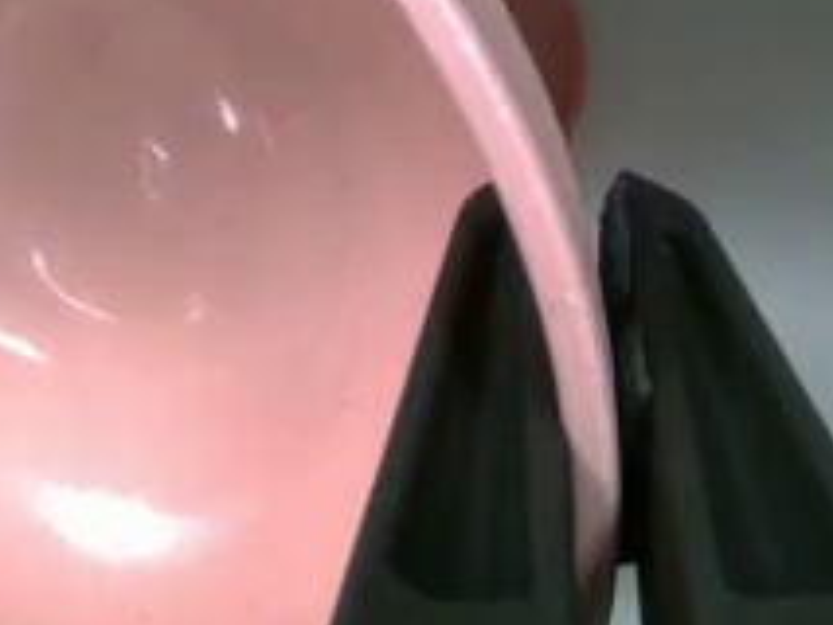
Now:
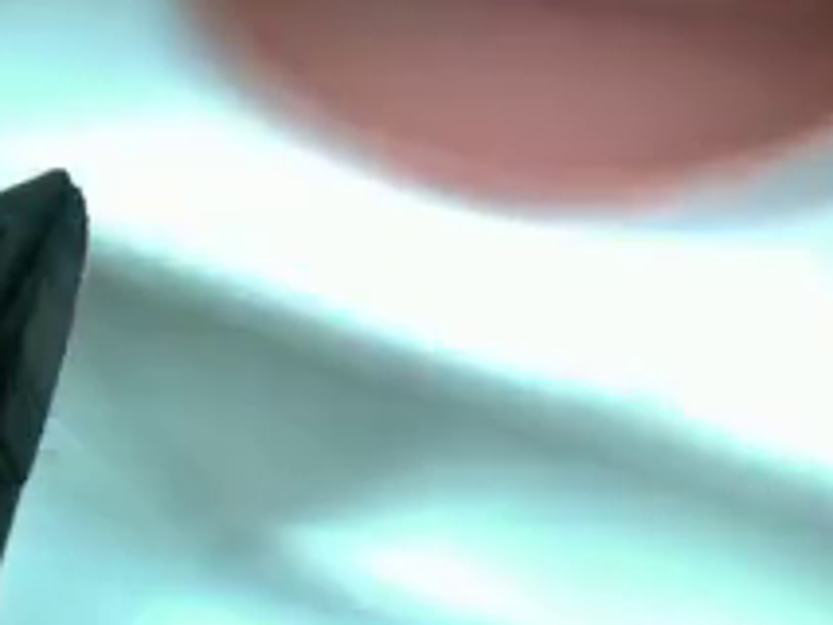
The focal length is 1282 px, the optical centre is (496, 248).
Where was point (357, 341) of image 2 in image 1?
hidden
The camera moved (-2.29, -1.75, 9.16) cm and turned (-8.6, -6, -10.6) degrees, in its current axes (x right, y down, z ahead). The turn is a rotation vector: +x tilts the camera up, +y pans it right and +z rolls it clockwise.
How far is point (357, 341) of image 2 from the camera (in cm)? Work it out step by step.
Match in image 1: hidden, so can't triangulate
Estimated depth ≈ 23.8 cm
